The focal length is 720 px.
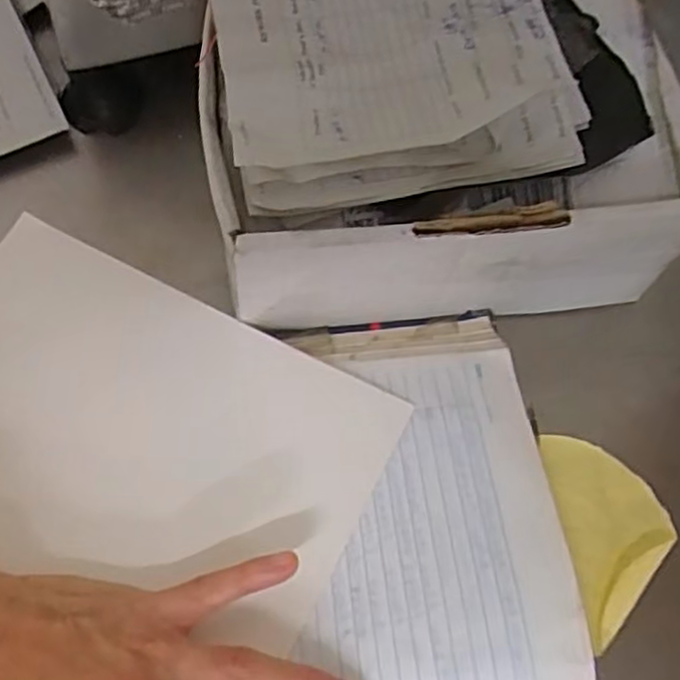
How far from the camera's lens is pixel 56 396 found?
0.324m

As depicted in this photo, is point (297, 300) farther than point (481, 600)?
Yes

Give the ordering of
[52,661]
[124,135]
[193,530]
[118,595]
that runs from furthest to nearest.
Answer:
1. [124,135]
2. [193,530]
3. [118,595]
4. [52,661]

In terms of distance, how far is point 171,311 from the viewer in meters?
0.334

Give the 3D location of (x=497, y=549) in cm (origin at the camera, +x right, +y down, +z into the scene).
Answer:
(6.0, 8.0, 28.3)

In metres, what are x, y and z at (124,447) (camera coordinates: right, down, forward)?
(-0.094, 0.047, 0.314)

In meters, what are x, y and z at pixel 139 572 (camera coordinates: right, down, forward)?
(-0.080, 0.092, 0.288)

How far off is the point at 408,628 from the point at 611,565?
0.283ft

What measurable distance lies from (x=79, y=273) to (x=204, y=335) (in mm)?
70

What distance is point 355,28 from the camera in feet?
0.995

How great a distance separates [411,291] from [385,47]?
0.338 feet

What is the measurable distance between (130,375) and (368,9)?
19.3 centimetres

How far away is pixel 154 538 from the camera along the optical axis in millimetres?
295

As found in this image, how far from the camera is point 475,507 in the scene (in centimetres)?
29.1

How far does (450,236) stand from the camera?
27.5 cm

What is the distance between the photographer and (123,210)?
0.382 m

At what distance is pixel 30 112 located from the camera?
37.3 centimetres

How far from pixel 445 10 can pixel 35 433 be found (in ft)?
0.834

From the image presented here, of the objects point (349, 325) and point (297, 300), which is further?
point (349, 325)

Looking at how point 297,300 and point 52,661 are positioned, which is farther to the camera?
point 297,300

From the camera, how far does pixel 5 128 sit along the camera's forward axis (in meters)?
0.371

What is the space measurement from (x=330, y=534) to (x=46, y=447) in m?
0.130

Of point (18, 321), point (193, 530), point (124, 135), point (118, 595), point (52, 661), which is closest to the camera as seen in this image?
point (52, 661)
